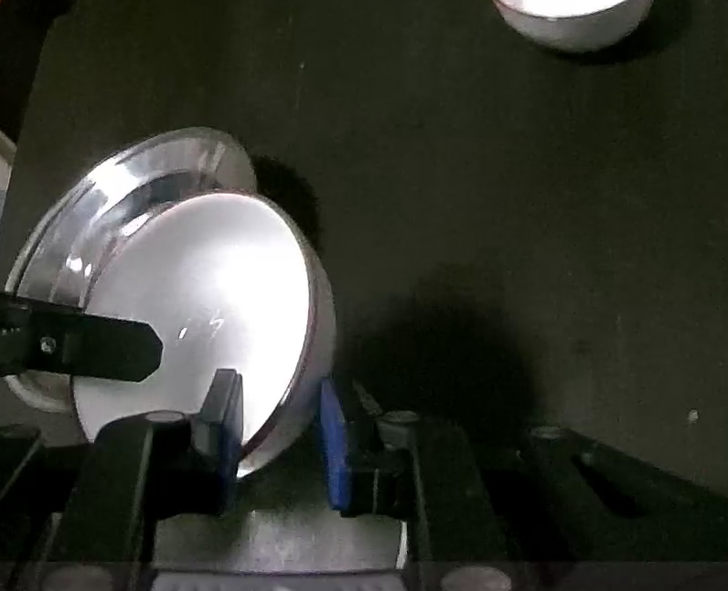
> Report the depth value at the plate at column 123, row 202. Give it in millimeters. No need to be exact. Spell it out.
three hundred sixty millimetres
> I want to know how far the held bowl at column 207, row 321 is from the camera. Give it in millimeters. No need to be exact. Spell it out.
one hundred eighty-four millimetres
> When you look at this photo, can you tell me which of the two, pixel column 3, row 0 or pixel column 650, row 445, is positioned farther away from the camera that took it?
pixel column 3, row 0
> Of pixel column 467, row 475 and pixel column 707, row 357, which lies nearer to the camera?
pixel column 467, row 475
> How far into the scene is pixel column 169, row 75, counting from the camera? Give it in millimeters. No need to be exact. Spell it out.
four hundred fifty-four millimetres
